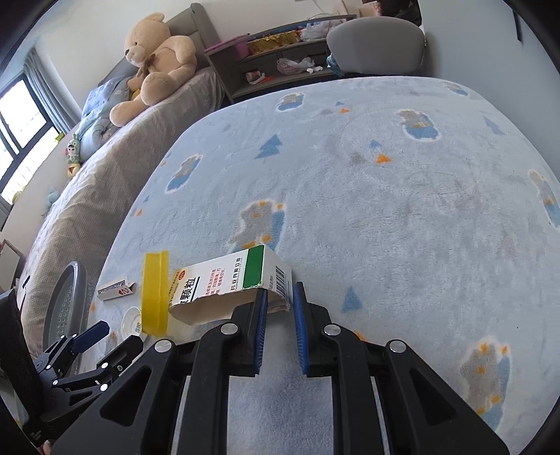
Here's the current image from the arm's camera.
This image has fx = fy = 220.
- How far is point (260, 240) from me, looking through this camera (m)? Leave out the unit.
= 0.183
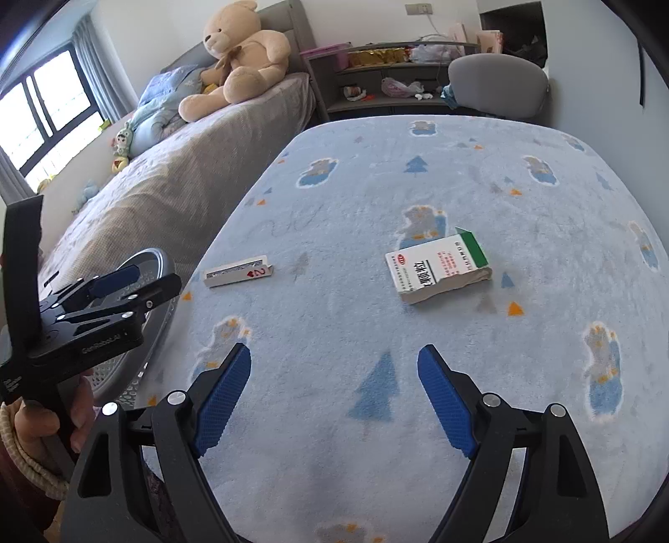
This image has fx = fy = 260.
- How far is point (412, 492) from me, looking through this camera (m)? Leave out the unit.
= 0.116
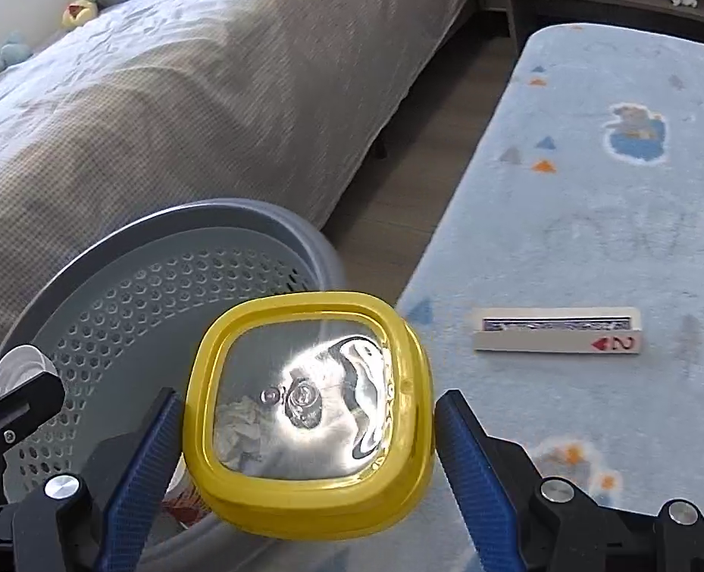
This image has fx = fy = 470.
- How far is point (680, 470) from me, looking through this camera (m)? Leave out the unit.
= 0.152
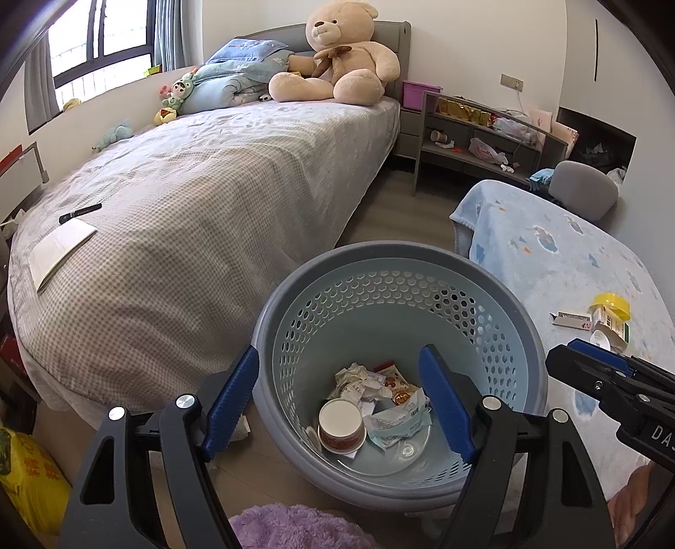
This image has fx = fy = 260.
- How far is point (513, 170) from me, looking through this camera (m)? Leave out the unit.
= 1.059
